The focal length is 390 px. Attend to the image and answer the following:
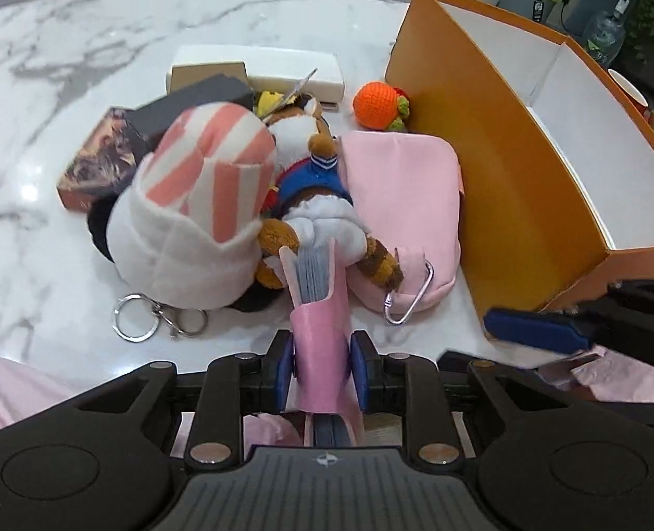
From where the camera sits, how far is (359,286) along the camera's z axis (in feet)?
0.70

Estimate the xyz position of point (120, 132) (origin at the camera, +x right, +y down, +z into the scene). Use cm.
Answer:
(-14.5, -9.1, 23.3)

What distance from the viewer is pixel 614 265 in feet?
0.53

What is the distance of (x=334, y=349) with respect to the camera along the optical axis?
12.2 centimetres

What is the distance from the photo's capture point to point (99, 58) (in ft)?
1.04

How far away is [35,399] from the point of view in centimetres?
16.0

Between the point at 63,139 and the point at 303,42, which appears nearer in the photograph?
the point at 63,139

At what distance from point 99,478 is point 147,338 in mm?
163

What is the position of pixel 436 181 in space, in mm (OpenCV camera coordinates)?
(71, -54, 241)

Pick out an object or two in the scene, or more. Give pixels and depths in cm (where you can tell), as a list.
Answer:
- marble counter (38, 71): 29.5 cm
- pink notebook (317, 294)

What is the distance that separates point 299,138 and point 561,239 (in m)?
0.15

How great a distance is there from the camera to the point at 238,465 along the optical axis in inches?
2.35

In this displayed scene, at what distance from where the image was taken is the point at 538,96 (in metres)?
0.40

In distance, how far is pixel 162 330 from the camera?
0.20 meters

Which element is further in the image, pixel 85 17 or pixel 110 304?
pixel 85 17

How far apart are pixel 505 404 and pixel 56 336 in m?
0.23

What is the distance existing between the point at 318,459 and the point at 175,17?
495 mm

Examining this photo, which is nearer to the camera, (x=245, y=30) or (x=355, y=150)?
(x=355, y=150)
